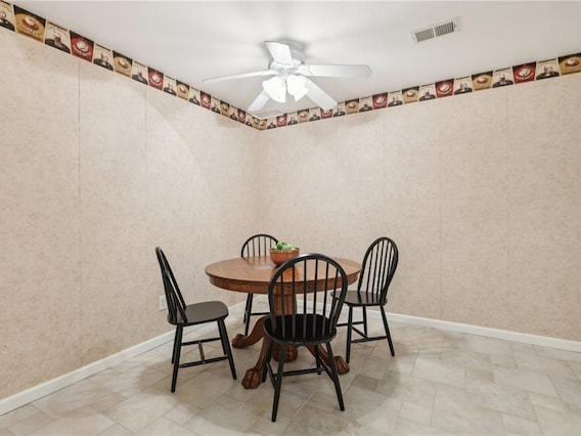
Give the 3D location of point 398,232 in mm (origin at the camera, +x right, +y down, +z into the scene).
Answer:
(1162, 160, 3355)

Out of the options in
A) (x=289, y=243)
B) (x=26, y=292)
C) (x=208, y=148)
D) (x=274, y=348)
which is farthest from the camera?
(x=289, y=243)

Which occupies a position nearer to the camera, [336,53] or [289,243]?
[336,53]

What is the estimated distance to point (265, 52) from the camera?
2448 millimetres

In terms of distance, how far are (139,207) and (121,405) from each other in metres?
1.48

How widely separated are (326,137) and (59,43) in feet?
8.77

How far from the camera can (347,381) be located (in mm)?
2150

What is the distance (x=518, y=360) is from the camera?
251 cm

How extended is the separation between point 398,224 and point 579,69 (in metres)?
1.94

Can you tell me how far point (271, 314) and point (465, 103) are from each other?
278 cm

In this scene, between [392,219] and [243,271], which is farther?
[392,219]

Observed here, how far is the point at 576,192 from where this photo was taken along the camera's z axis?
2659 millimetres

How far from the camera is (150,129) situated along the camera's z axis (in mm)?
2689

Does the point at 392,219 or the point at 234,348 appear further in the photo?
the point at 392,219

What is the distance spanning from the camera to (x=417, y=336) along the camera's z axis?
298 centimetres

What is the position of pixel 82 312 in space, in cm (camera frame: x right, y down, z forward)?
(-153, 69, 217)

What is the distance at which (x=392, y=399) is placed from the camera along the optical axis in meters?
1.95

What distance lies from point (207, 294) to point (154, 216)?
3.49 feet

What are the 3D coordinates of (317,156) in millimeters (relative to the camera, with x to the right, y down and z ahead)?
(329, -773, 3814)

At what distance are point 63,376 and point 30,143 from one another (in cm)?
158

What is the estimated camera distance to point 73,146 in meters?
2.12

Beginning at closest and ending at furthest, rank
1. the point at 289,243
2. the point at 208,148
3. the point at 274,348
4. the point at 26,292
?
the point at 26,292
the point at 274,348
the point at 208,148
the point at 289,243

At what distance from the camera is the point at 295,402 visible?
1.90 metres
